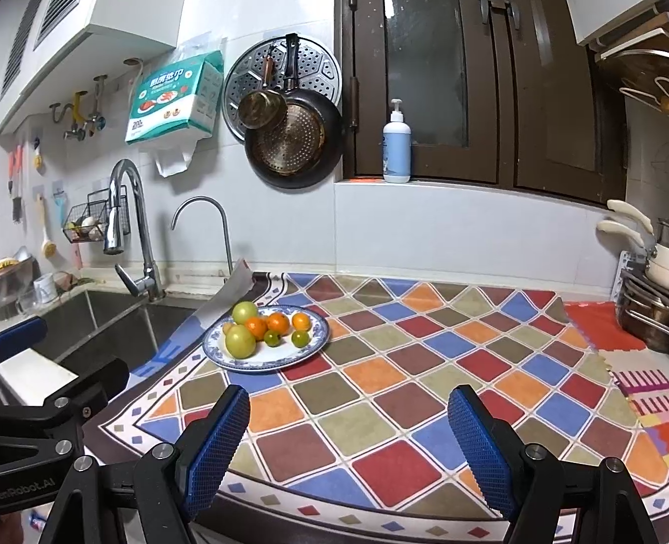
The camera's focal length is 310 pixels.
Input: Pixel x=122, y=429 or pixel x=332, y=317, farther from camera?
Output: pixel x=332, y=317
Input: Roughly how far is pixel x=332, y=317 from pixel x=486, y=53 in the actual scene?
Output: approx. 0.722 meters
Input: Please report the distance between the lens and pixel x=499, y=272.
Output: approx. 0.633 meters
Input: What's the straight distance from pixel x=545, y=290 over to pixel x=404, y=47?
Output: approx. 0.674 meters
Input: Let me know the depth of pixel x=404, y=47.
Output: approx. 0.593 meters
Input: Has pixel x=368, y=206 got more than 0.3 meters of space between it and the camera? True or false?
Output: true
